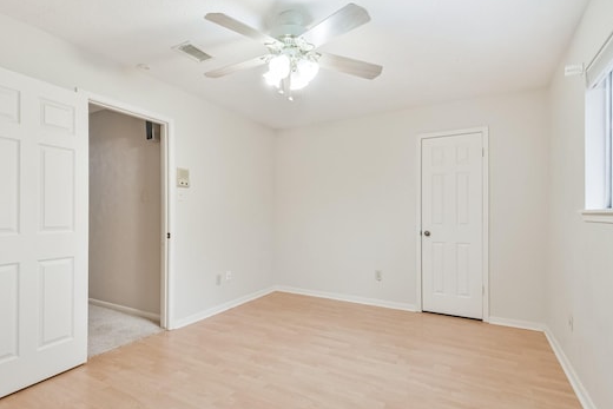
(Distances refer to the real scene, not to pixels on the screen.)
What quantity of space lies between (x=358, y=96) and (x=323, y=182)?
54.1 inches

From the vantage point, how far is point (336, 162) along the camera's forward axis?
4.57 m

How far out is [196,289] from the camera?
139 inches

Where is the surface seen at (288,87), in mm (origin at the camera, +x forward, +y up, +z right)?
(2324, 806, -134)

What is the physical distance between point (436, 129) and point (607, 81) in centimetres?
191

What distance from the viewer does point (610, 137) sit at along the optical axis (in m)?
2.10

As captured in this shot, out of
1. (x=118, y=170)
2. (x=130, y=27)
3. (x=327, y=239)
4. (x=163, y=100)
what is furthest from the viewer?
(x=327, y=239)

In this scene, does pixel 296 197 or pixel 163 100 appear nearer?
pixel 163 100

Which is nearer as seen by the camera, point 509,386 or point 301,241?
point 509,386

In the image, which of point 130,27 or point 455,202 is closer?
point 130,27

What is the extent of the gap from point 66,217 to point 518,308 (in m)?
4.23

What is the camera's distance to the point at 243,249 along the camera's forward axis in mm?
4313

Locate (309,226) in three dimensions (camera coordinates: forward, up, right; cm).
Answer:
(475, -32, 3)

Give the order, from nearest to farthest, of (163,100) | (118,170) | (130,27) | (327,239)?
(130,27)
(163,100)
(118,170)
(327,239)

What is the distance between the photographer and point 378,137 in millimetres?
4301

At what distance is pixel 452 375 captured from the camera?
2464mm

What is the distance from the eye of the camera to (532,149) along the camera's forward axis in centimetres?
358

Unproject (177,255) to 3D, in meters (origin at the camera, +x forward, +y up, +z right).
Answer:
(3.30, -0.52, -1.32)

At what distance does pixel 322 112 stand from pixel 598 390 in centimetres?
344

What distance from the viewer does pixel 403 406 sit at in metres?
2.04

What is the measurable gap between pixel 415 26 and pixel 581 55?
3.47 ft

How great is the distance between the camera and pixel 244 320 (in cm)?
356

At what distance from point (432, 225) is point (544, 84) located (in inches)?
68.0
